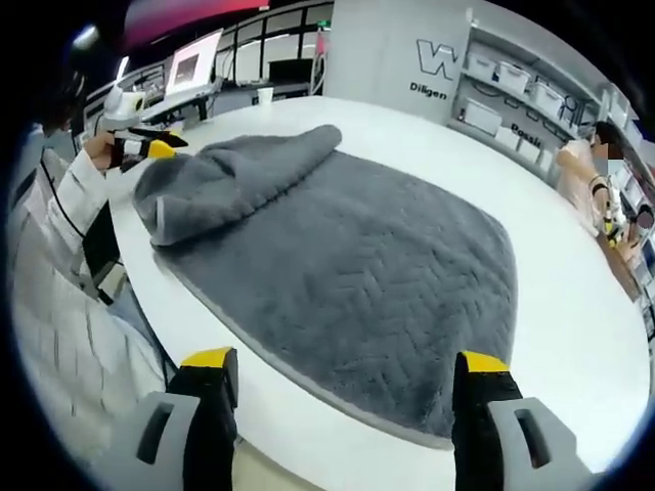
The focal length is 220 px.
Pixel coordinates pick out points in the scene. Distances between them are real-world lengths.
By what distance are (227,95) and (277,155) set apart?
2237mm

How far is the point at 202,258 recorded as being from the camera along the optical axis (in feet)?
0.590

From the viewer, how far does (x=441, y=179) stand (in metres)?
0.352

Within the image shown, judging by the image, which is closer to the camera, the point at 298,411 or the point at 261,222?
the point at 298,411

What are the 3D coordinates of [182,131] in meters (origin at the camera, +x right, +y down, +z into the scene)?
(-0.551, -0.429, 0.518)

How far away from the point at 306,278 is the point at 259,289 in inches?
1.59

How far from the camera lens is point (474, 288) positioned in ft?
0.598

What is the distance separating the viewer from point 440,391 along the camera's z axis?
116 millimetres

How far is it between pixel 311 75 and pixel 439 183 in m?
2.893

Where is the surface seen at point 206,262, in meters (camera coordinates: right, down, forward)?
(-0.126, 0.008, 0.177)

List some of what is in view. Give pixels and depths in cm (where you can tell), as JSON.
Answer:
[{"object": "towel", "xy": [359, 266], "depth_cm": 19.0}, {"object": "white table", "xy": [572, 337]}]

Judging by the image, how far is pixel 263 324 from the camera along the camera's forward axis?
0.478ft

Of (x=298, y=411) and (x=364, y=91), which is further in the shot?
(x=364, y=91)

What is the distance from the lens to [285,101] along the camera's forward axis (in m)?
0.818

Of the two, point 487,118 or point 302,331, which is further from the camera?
point 487,118

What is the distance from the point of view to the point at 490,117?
143.6 cm

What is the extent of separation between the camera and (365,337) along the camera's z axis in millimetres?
146

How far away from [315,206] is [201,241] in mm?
136
